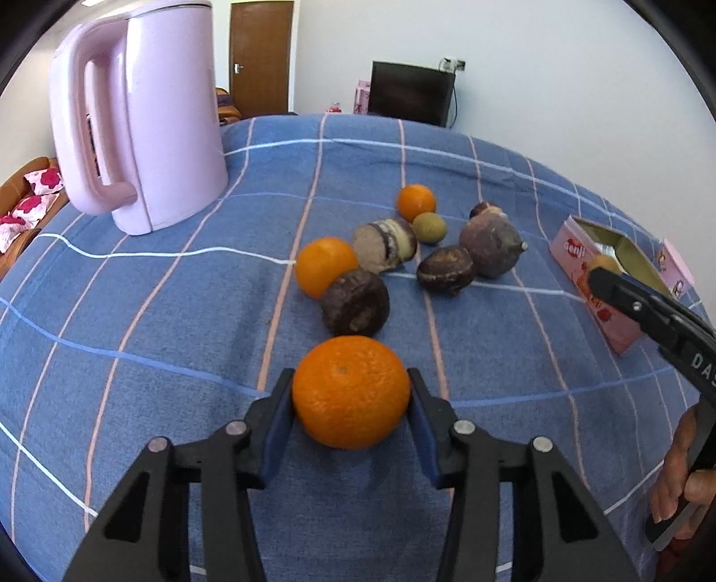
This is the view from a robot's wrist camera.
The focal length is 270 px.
1. Does the large orange located at (351,384) sit sideways between the tall pink kettle and the image's left edge?
No
2. If the large orange located at (351,384) and the large brown fruit located at (491,239) were swept rightward together in the camera's view, which of the large orange located at (351,384) or the large brown fruit located at (491,239) would be at the back, liable to be bumped from behind?
The large orange
3. If a torch held at the camera lights two identical objects, which ends up lit more weakly, the large brown fruit located at (491,239) or the large orange located at (351,384)?
The large brown fruit
4. If I add a logo on one half, which half keeps it off the part of the blue checked cloth located at (130,340), right or left?
Right
5. With 12 o'clock as straight ahead, which is closer to the direction of the large brown fruit located at (491,239) for a viewer in front of the camera looking back at it: 3 o'clock or 9 o'clock?
9 o'clock
6. In top-left-origin pixel coordinates, would checking whether the y of the large orange located at (351,384) exceeds the y of the tall pink kettle return true?
Yes
